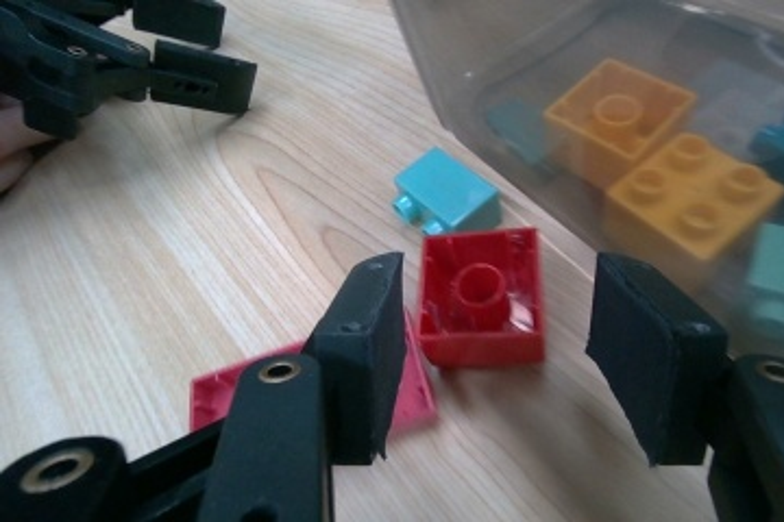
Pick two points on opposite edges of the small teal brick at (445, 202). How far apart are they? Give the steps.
Actual size ≈ 2.6 cm
Opposite edges: (425, 232), (469, 167)
Size in the image = √((469 - 425)² + (232 - 167)²) = 78 px
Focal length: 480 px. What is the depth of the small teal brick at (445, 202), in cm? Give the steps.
Depth = focal length × actual size / size in the image = 480 × 2.6 / 78 = 16.0 cm
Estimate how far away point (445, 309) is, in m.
0.127
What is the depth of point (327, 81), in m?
0.221
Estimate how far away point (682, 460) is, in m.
0.073
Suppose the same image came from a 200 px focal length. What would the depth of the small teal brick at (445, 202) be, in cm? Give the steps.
Depth = focal length × actual size / size in the image = 200 × 2.6 / 78 = 6.7 cm
